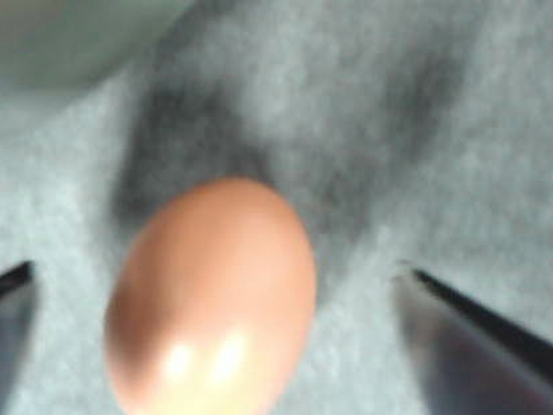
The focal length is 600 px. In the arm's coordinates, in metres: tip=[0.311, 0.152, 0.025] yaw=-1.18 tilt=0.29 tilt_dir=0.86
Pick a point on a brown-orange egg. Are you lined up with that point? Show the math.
Brown-orange egg: pixel (212, 309)
Where the gripper would land: (214, 273)
Error right in the image ~ 0.002 m
Error up in the image ~ -0.001 m
Image right, in the arm's axes = (cos(yaw), sin(yaw)) = (cos(-1.18), sin(-1.18)) = (0.381, -0.925)
Image up, in the arm's axes = (-sin(yaw), cos(yaw)) = (0.925, 0.381)
Move = error right * image right + error up * image up = 0.002 * (0.381, -0.925) + (-0.001) * (0.925, 0.381) = (0.000, -0.002) m
Target = tip + move = (0.311, 0.152) + (0.000, -0.002) = (0.311, 0.150) m
Length of the move = sqrt(0.000**2 + (-0.002)**2) = 0.002 m
Lined up (within 0.02 m)? 0.002 < 0.02, so yes
